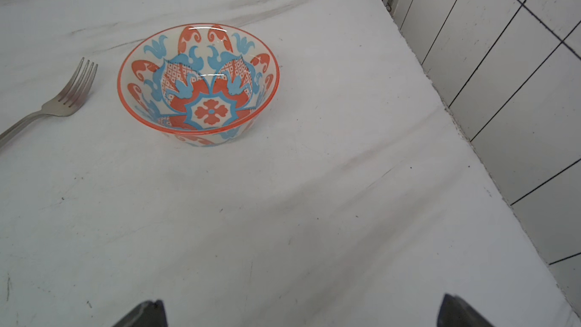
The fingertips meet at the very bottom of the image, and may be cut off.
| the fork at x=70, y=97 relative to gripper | 0.214 metres left / 0.013 metres up / 0.192 metres forward |
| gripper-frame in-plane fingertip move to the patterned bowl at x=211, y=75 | 0.090 metres left / 0.026 metres up |
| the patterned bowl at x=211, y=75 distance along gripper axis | 0.221 metres |
